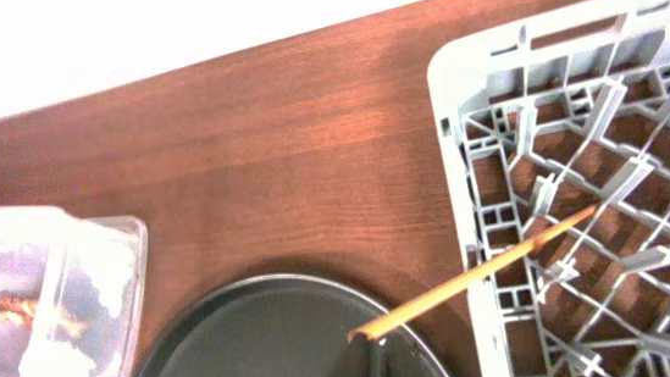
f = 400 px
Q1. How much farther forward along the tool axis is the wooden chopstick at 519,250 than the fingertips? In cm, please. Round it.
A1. 15 centimeters

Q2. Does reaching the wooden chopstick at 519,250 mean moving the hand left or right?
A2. right

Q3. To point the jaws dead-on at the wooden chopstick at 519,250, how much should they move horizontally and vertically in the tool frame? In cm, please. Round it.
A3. 9 centimeters right, 6 centimeters down

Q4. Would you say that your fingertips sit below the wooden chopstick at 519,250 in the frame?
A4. yes

